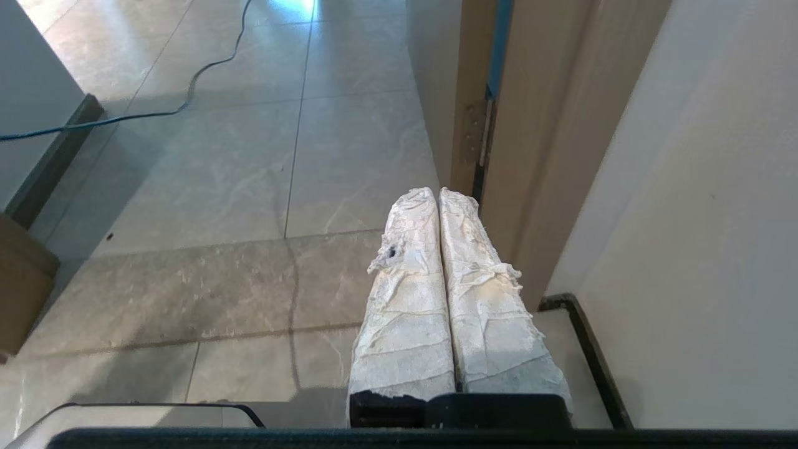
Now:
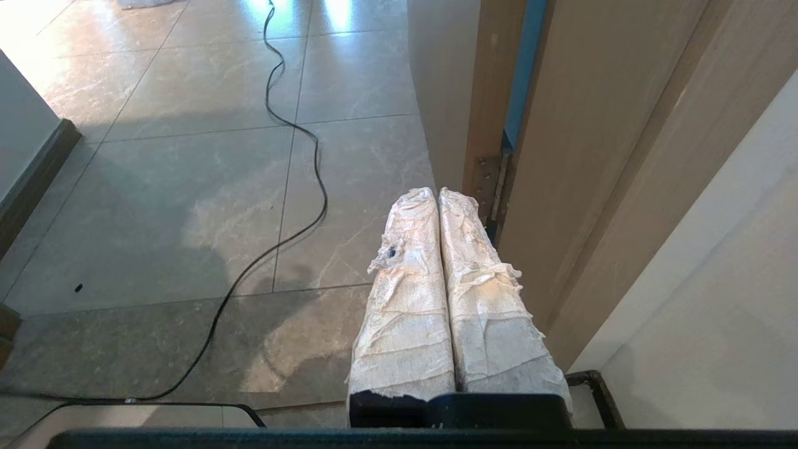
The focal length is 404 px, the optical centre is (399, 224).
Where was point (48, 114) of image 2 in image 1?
[75, 88]
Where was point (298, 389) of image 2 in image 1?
[309, 314]
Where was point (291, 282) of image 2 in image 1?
[301, 230]
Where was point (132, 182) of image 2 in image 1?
[153, 149]
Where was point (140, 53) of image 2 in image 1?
[154, 39]
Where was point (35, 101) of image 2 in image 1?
[64, 75]
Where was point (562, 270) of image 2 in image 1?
[532, 179]
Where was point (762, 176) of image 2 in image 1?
[683, 88]
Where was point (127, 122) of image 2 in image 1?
[145, 98]
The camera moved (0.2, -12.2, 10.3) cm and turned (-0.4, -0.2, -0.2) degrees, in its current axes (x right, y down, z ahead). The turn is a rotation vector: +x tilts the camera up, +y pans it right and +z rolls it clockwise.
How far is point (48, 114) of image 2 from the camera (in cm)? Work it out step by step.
Same point in image 1: (75, 88)
Lens distortion: small
Corrected for the turn = (75, 88) rotated by (0.4, 0.2, 0.2) degrees = (77, 84)
Shift in y = 84 - 114 = -30 px
Pixels from centre = 84 - 224 = -140 px
Depth = (focal length * move down - pixels from centre * move ahead) / shift = (404 * (-12.2) - (-140) * 10.3) / (-30) = (-4928.8 - (-1442)) / (-30) = -3486.8 / (-30) = 116.2 cm
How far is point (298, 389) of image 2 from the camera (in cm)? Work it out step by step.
Same point in image 1: (309, 314)
Lens distortion: small
Corrected for the turn = (309, 314) rotated by (0.4, 0.2, 0.2) degrees = (310, 311)
Shift in y = 311 - 389 = -78 px
Pixels from centre = 311 - 224 = 87 px
Depth = (focal length * move down - pixels from centre * move ahead) / shift = (404 * (-12.2) - 87 * 10.3) / (-78) = (-4928.8 - 896.1) / (-78) = -5824.9 / (-78) = 74.7 cm
